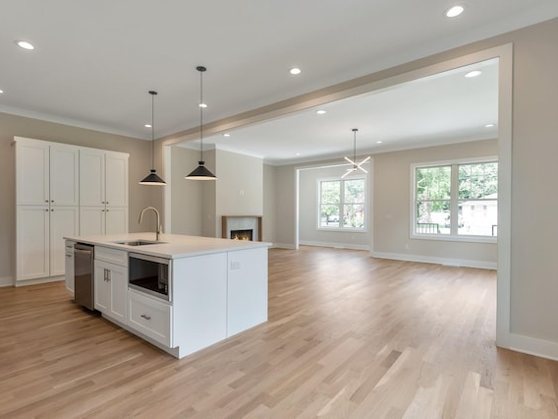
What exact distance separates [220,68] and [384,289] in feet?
12.8

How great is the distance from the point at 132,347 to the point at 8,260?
3.72 m

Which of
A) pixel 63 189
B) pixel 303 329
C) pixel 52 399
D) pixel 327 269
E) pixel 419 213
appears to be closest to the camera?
pixel 52 399

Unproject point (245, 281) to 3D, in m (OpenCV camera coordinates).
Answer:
(-0.35, 0.73, 3.06)

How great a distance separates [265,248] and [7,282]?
451cm

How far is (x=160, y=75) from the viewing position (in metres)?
3.65

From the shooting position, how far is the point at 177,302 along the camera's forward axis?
245 centimetres

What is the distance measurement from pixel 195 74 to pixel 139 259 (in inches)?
89.6

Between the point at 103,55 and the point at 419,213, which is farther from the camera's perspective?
the point at 419,213

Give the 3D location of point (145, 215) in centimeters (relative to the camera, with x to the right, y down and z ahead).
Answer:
(-290, 14, 648)

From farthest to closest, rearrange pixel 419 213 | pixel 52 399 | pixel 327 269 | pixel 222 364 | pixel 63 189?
pixel 419 213 > pixel 327 269 > pixel 63 189 > pixel 222 364 > pixel 52 399

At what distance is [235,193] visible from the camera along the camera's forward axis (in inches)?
314

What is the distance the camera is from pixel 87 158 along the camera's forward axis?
5.21m

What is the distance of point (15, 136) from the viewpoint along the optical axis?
186 inches

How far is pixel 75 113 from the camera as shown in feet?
16.4

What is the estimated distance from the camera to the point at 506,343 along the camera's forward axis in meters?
2.70

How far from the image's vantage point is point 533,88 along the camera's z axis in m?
2.58

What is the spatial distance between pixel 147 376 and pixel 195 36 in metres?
2.95

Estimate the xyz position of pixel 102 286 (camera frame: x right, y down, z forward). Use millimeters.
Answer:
(-1920, 839, 3219)

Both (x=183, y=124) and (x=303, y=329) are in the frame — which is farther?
(x=183, y=124)

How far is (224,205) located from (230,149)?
1.46 m

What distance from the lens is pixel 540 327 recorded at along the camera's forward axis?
2.56 meters

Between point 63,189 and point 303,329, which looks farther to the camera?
point 63,189
